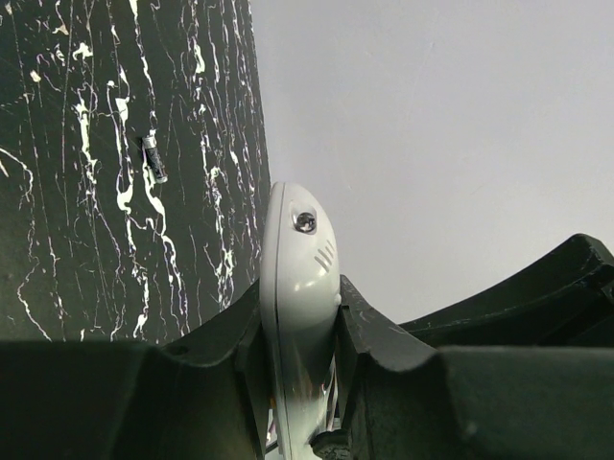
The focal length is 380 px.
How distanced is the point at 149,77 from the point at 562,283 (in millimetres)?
360

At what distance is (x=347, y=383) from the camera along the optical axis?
0.285ft

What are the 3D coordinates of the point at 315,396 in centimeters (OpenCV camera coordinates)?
(0.2, 4.9, 11.1)

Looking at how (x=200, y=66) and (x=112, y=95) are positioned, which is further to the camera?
(x=200, y=66)

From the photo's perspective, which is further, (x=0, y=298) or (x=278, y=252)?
(x=0, y=298)

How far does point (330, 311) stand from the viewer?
0.101 metres

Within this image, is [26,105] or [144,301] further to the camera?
[144,301]

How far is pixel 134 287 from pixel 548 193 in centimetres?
72.0

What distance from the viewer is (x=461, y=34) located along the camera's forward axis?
2.268 feet

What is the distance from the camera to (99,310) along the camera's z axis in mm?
263

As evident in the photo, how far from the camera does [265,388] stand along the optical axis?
0.344 ft

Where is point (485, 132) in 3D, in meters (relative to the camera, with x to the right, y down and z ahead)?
(0.335, -0.191, 0.702)

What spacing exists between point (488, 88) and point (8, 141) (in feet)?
2.410

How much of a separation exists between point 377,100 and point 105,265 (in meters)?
0.609

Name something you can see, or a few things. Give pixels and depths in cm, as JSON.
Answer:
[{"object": "remote control", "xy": [299, 251], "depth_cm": 9.8}]

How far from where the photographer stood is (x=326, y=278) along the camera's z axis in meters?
0.099

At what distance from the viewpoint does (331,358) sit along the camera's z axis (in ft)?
0.368

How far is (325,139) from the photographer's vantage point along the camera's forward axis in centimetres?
75.3
